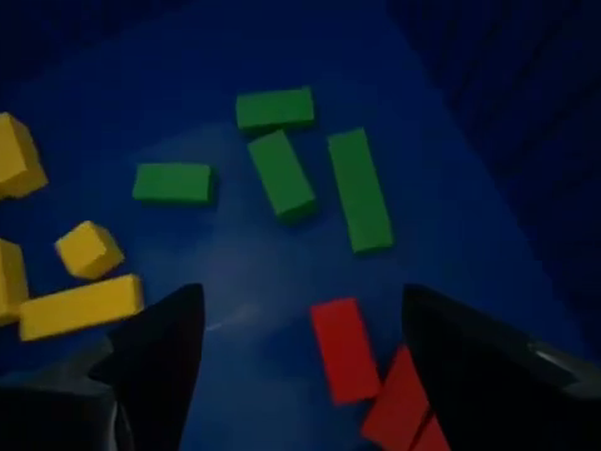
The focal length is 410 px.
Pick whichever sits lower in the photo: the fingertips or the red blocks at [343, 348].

the red blocks at [343, 348]

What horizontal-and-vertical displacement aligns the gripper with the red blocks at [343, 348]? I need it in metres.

right by 0.039 / down by 0.108

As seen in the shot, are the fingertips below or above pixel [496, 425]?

above

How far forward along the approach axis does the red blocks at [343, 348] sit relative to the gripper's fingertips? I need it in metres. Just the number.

0.119

